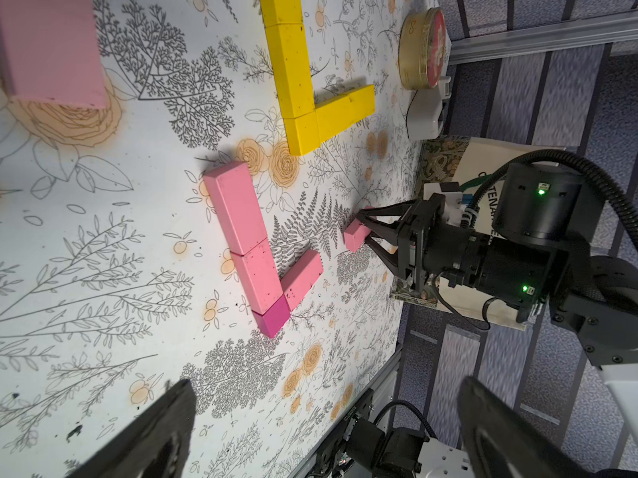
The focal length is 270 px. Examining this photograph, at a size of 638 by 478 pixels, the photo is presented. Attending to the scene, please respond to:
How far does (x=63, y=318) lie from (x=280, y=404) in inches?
9.54

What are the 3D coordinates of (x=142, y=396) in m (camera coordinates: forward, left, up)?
(0.180, 0.116, -0.098)

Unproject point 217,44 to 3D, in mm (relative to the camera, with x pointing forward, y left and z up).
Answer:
(174, 65, 118)

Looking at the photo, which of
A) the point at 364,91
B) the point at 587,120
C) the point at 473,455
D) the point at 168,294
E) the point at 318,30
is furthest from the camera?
the point at 587,120

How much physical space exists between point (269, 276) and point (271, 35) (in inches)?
6.91

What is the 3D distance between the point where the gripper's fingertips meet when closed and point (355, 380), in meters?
0.458

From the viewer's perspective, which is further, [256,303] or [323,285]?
[323,285]

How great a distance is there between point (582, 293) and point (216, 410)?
312 mm

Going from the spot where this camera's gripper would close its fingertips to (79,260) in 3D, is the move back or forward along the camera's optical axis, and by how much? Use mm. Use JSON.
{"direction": "forward", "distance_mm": 43}

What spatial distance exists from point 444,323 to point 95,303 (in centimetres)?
72.8

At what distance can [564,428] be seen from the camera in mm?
568

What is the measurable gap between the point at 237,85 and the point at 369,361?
51.4 centimetres

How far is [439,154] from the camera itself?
54.0 centimetres

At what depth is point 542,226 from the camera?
0.729 feet

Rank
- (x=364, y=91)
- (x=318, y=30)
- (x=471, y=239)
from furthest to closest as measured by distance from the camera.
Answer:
(x=364, y=91) → (x=471, y=239) → (x=318, y=30)

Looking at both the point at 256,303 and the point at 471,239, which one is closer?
the point at 256,303

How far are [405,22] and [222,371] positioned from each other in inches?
18.58

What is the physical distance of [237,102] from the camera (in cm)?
19.4

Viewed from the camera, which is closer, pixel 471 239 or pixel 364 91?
pixel 471 239

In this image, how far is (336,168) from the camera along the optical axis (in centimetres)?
31.4

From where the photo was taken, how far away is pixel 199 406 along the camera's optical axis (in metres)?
0.218

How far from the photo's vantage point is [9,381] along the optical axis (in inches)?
4.99

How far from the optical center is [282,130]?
0.770 feet

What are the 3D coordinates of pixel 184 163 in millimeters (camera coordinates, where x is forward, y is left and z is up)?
(172, 86, 45)

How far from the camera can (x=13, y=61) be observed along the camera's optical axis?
0.103m

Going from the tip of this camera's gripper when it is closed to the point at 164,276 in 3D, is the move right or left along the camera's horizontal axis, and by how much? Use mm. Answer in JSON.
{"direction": "left", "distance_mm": 101}

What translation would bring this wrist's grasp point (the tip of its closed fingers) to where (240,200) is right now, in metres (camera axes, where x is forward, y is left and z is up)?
(0.099, 0.058, 0.076)
